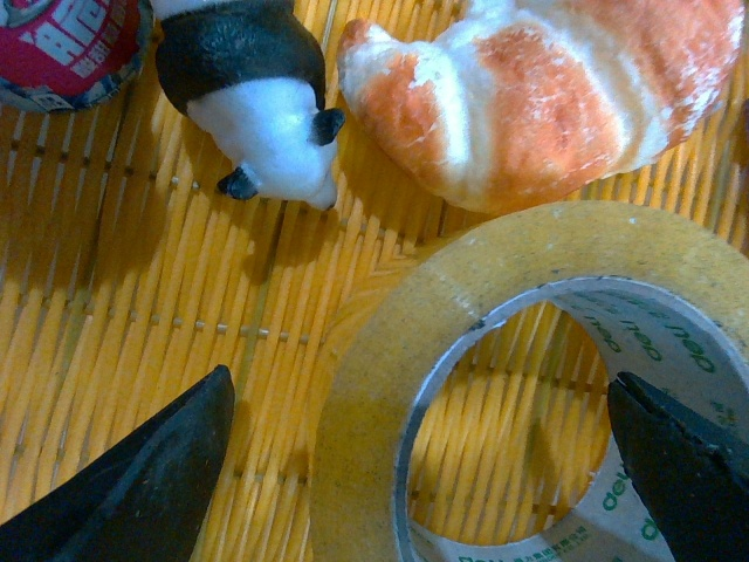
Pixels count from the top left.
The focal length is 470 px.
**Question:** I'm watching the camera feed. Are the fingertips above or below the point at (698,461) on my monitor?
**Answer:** The fingertips appear above the point at (698,461) in the picture.

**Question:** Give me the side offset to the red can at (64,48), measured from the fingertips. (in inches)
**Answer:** Probably 2.8 in left.

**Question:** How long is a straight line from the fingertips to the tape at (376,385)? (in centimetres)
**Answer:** About 2.0 cm.

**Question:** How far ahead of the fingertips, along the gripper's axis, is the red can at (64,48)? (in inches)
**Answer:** The red can at (64,48): 1.1 in.

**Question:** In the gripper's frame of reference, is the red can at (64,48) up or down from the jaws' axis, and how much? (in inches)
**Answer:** The gripper should go 2.5 in up.

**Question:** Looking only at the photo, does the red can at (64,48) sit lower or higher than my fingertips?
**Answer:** The red can at (64,48) is higher in the photo.

